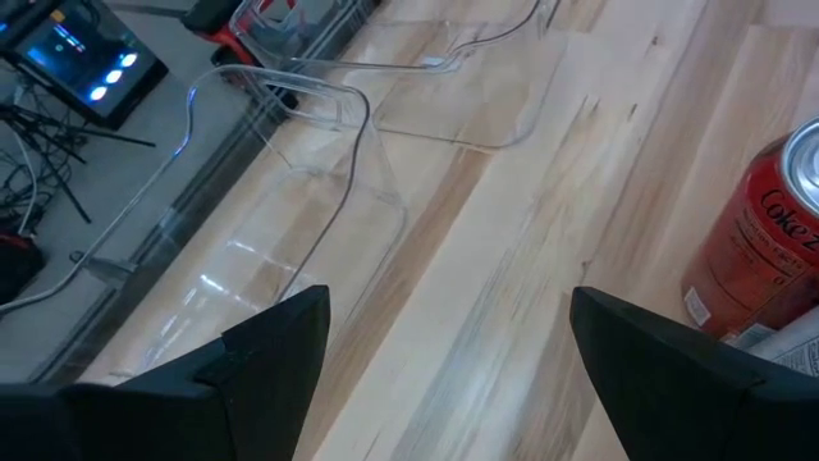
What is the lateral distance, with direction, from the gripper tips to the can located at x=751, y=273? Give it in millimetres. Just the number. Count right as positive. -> +125
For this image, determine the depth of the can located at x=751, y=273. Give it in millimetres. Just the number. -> 164
